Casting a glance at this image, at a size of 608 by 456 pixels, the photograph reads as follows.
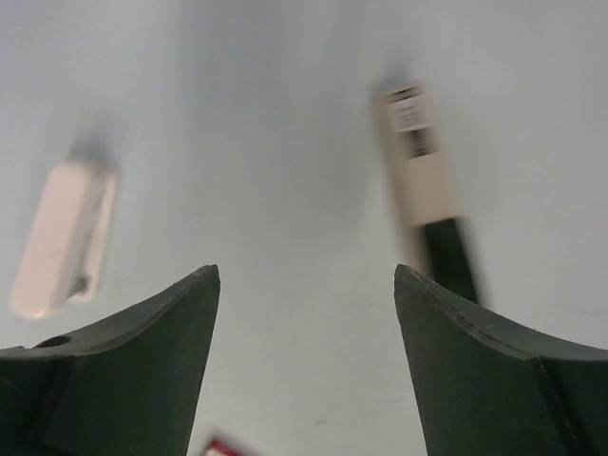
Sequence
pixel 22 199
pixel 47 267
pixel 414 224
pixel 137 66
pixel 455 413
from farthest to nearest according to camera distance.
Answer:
pixel 22 199, pixel 137 66, pixel 47 267, pixel 414 224, pixel 455 413

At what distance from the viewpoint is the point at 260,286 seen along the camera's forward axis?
272mm

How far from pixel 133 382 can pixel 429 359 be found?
7.7 cm

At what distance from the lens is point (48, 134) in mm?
269

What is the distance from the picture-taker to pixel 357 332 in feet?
0.888

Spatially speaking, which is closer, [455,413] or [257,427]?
[455,413]

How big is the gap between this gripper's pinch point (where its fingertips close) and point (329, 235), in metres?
0.114

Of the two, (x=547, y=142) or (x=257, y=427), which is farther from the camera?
(x=257, y=427)

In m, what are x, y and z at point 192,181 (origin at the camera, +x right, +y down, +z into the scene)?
(-0.083, -0.035, 0.265)

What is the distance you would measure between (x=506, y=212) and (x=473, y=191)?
0.026 metres

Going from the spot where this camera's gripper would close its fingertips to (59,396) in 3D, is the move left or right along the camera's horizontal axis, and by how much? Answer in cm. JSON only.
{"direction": "left", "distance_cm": 3.7}

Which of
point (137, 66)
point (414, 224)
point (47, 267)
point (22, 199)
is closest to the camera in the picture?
point (414, 224)

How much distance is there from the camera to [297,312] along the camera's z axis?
27.3cm

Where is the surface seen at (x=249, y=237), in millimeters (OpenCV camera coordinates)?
(-42, 5, 267)

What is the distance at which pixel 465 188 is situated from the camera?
0.247 meters

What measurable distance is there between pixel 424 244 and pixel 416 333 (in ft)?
0.320

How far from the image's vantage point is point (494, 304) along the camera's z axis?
0.257 metres

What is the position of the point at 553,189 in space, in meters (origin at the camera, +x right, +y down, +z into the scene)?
(0.161, -0.027, 0.242)

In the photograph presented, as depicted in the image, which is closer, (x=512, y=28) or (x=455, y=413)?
(x=455, y=413)

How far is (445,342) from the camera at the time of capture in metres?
0.093

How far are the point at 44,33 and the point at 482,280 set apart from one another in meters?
0.352

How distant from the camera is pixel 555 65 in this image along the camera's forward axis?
0.230 metres

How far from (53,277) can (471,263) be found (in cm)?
25.4

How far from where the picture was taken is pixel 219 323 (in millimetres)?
280

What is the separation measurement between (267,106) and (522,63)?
16.5 centimetres

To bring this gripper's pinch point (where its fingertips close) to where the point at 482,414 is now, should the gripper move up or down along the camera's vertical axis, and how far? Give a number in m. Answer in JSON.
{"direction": "down", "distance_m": 0.021}

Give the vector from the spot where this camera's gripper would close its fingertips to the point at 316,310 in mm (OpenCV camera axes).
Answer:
(7, 41, 121)
